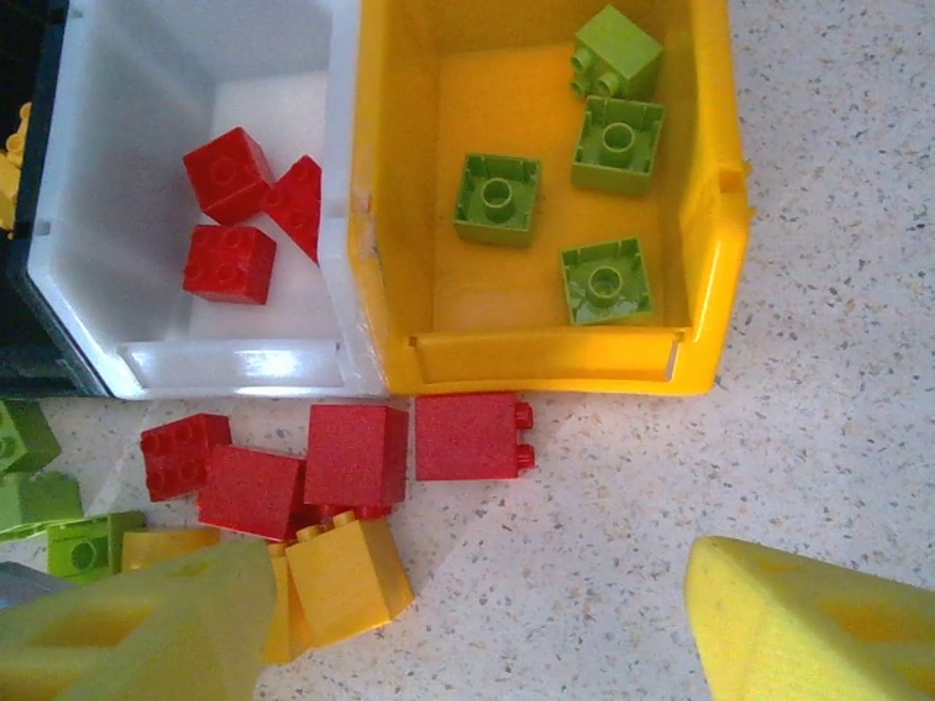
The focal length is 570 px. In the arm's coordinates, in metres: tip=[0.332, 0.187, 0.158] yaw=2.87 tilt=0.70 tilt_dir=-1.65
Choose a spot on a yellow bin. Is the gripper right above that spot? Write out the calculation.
Yellow bin: pixel (704, 219)
Going straight down, the gripper lands at: (536, 521)
Error right in the picture ≈ 0.059 m
Error up in the picture ≈ 0.092 m
Picture right, in the arm's axes = (cos(yaw), sin(yaw)) = (cos(2.87), sin(2.87)) = (-0.963, 0.268)
Picture up, in the arm's axes = (-sin(yaw), cos(yaw)) = (-0.268, -0.963)
Move = error right · picture right + error up · picture up = 0.059 · (-0.963, 0.268) + 0.092 · (-0.268, -0.963) = (-0.081, -0.073) m
New position = tip + move = (0.332, 0.187) + (-0.081, -0.073) = (0.251, 0.114) m
Length of the move = √((-0.081)² + (-0.073)²) = 0.109 m
Lined up (within 0.02 m)? 0.109 ≥ 0.02, so no
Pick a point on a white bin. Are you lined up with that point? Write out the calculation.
White bin: pixel (146, 88)
Going straight down, the gripper lands at: (536, 521)
Error right in the picture ≈ -0.159 m
Error up in the picture ≈ 0.185 m
Picture right, in the arm's axes = (cos(yaw), sin(yaw)) = (cos(2.87), sin(2.87)) = (-0.963, 0.268)
Picture up, in the arm's axes = (-sin(yaw), cos(yaw)) = (-0.268, -0.963)
Move = error right · picture right + error up · picture up = -0.159 · (-0.963, 0.268) + 0.185 · (-0.268, -0.963) = (0.104, -0.221) m
New position = tip + move = (0.332, 0.187) + (0.104, -0.221) = (0.436, -0.034) m
Length of the move = √(0.104² + (-0.221)²) = 0.244 m
Lined up (within 0.02 m)? 0.244 ≥ 0.02, so no
